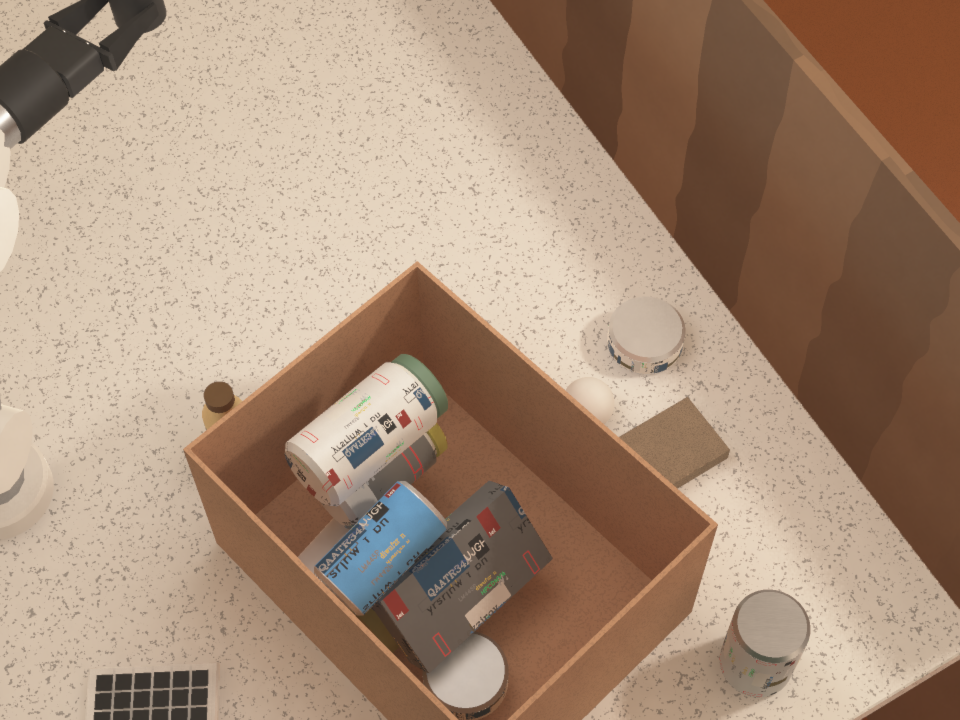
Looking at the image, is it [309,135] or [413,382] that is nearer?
[413,382]

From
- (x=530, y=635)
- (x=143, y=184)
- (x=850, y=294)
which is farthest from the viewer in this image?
(x=143, y=184)

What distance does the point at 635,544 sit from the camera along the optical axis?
1.658 metres

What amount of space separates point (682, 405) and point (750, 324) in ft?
1.199

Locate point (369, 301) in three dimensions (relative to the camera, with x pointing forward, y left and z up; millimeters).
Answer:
(1603, 109, 57)

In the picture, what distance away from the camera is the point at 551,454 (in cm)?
167.4

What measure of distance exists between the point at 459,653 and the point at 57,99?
696mm

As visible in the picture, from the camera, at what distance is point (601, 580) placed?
1.688 meters

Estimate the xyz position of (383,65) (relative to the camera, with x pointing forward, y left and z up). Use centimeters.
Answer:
(203.3, 12.0, 36.7)

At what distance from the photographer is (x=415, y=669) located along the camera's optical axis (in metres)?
1.641

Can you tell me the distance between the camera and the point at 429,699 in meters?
1.405

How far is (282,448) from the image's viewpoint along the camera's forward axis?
5.475ft

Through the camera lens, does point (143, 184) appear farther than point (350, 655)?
Yes

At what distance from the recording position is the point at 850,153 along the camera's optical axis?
5.517ft

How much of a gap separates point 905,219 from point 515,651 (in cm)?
58.7

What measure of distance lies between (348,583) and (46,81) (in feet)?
1.974

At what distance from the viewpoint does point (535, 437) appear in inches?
66.06
